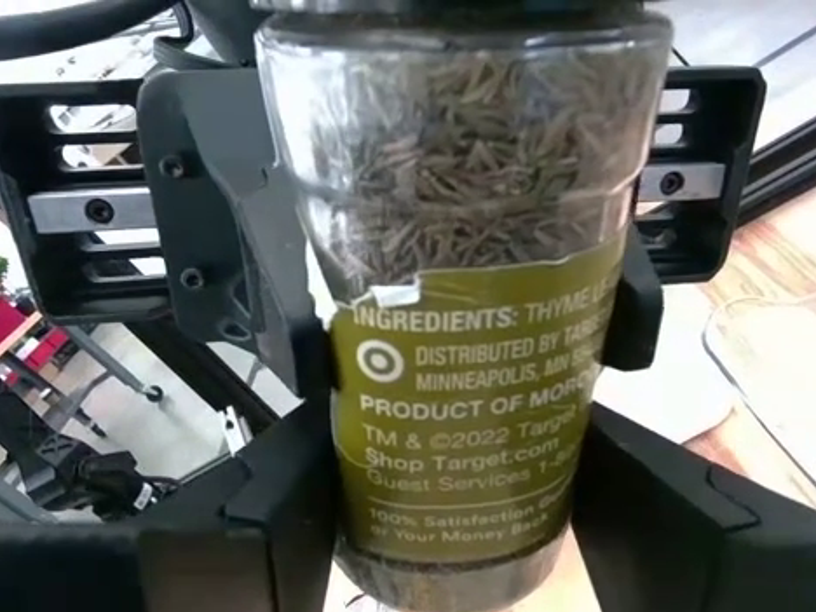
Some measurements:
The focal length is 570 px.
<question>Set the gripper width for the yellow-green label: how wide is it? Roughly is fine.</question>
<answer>3 cm</answer>
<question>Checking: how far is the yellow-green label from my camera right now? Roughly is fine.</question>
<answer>6 cm</answer>
